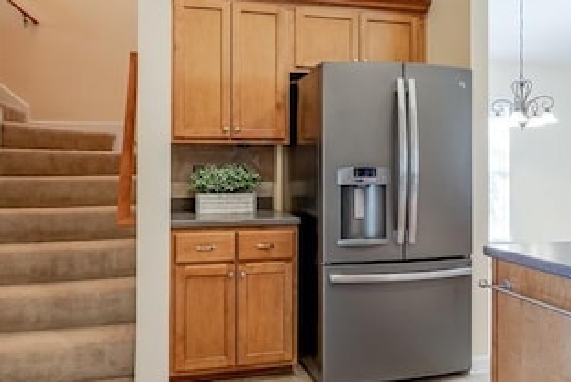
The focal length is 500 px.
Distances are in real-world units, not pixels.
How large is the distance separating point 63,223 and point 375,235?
6.17 feet

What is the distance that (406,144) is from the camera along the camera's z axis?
283 centimetres

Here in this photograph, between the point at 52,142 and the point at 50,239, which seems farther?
the point at 52,142

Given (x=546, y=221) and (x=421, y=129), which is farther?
(x=546, y=221)

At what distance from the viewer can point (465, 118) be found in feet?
9.78

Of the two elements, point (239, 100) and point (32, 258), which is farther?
point (239, 100)

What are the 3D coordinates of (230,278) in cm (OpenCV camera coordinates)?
(-33, 51, 290)

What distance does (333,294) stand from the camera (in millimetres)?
2827

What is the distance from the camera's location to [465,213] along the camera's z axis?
9.85 feet

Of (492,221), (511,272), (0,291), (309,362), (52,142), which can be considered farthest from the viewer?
(492,221)

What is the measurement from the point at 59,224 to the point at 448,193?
2.35 m

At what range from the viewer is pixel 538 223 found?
6.35 meters

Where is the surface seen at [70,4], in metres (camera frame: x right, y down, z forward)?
(-1.96, -1.70, 4.45)

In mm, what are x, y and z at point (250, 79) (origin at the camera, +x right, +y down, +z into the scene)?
(-232, -734, 3257)

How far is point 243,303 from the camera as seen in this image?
115 inches

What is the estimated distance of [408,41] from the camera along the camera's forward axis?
3.53 metres

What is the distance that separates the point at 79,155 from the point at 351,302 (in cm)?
216

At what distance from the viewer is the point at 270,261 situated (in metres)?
2.98

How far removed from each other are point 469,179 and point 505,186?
3689 mm

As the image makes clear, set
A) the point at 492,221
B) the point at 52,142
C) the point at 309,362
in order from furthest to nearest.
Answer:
the point at 492,221
the point at 52,142
the point at 309,362

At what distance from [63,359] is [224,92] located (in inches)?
71.3

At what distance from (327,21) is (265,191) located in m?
1.28

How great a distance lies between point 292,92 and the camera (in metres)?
3.38
